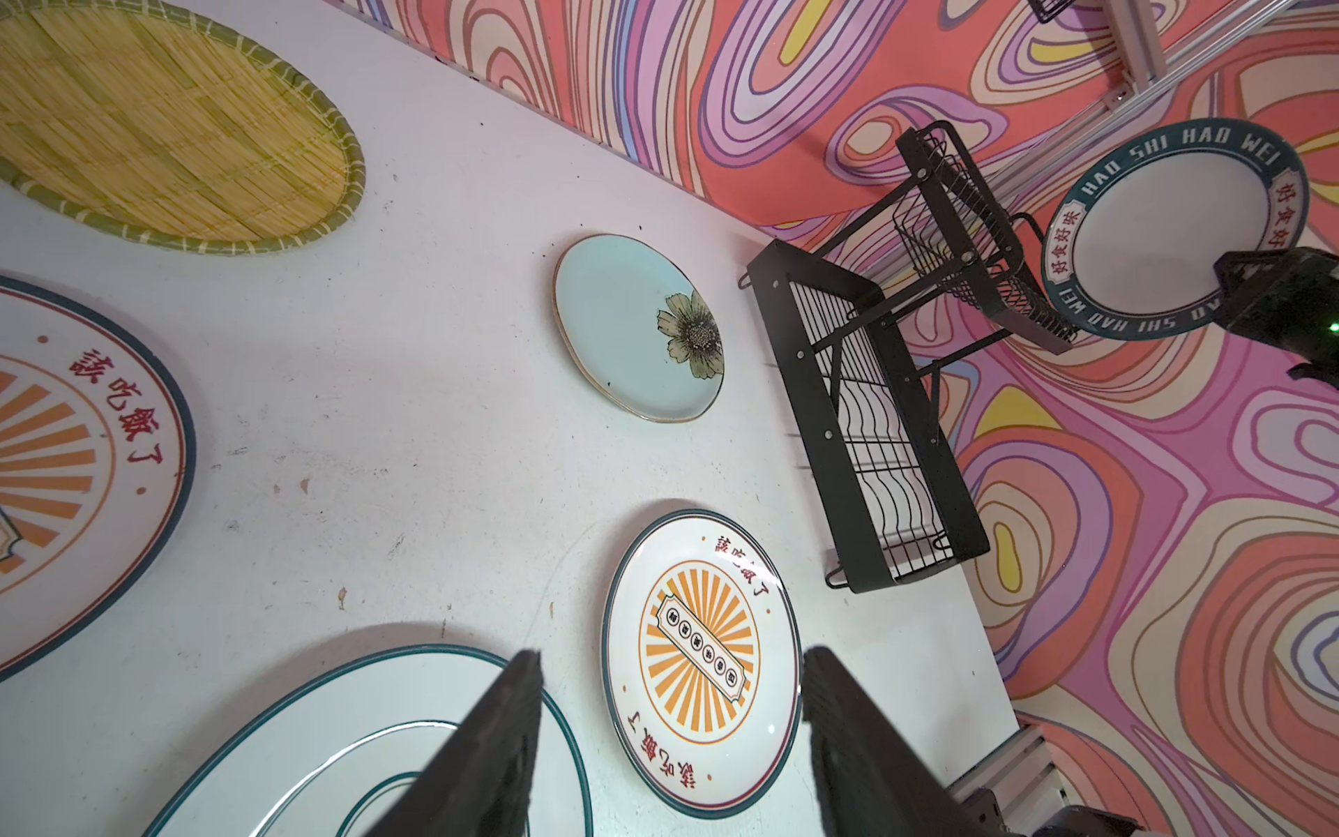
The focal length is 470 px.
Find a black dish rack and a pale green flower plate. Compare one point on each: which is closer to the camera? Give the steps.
Black dish rack: at (899, 510), depth ≈ 61.9 cm
Pale green flower plate: at (639, 329), depth ≈ 47.9 cm
Compare the depths: 47.9 < 61.9
Closer to the camera: pale green flower plate
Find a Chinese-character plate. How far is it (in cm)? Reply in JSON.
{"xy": [699, 649], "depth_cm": 37.5}
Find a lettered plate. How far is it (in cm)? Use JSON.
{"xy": [1201, 190], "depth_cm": 47.0}
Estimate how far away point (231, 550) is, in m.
0.237
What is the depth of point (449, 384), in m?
0.339
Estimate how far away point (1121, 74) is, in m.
0.645
